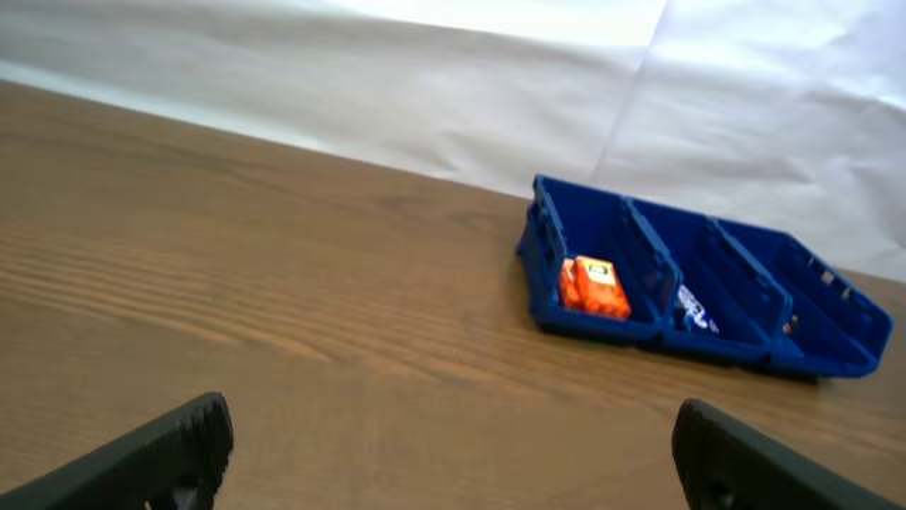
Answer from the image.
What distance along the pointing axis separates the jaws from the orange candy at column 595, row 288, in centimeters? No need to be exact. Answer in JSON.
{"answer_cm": 27}
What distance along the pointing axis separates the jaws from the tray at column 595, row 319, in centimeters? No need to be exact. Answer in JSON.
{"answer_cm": 25}
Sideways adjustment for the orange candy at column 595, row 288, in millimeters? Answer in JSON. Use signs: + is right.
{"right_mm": 110}
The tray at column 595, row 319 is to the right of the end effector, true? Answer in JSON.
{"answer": true}
